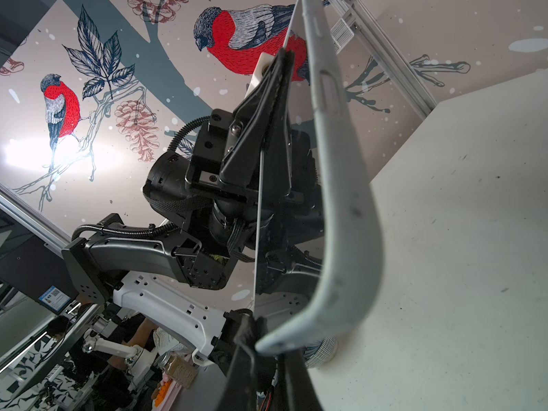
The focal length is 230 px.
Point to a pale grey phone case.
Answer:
(345, 213)

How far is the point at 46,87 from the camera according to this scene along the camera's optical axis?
0.604m

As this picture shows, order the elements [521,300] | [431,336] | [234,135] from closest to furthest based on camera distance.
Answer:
[234,135] < [521,300] < [431,336]

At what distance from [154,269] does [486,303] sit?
1.358 feet

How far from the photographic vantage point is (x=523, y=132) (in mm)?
399

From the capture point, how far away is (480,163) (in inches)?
16.81

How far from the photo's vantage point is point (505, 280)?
28.0 cm

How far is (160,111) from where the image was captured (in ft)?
2.150

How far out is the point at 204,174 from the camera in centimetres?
18.0

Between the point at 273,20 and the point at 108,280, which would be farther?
the point at 273,20

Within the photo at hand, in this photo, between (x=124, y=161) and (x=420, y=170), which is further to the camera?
(x=124, y=161)

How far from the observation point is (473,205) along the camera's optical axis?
38.0cm

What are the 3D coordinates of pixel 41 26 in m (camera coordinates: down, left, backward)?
(-0.440, 0.609, -0.582)

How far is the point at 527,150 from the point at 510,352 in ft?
0.992

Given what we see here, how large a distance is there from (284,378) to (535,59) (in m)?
0.726

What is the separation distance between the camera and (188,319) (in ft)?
1.322

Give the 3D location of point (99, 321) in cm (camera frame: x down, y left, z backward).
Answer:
(37.7, 60.6, -79.1)

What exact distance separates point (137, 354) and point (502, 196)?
4.881 feet
